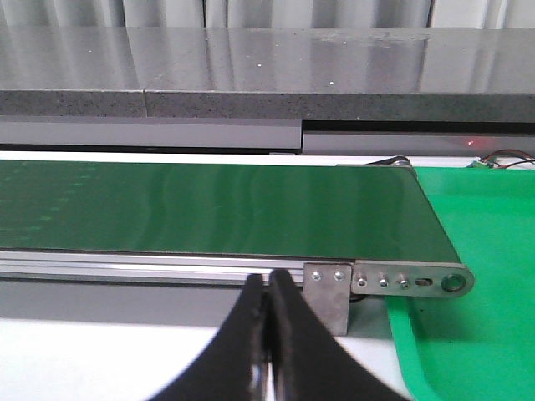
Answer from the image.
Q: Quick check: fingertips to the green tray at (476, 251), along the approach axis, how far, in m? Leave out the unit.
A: 0.265
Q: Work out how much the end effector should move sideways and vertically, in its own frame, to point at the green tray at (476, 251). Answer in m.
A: right by 0.203; down by 0.128
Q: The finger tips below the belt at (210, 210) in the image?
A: yes
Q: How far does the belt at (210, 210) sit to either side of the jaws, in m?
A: left by 0.052
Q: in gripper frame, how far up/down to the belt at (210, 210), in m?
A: down by 0.069
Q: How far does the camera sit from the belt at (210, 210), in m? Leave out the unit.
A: 0.353
